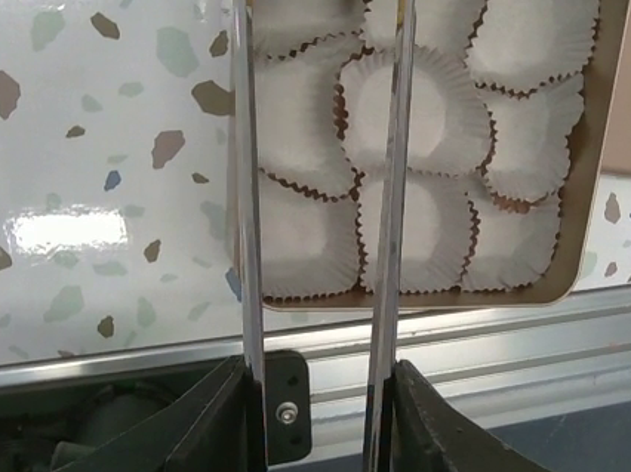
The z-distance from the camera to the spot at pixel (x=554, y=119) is 30.8 cm.
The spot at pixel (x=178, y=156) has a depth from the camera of 30.0 cm.
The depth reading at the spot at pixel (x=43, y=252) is 29.7 cm.
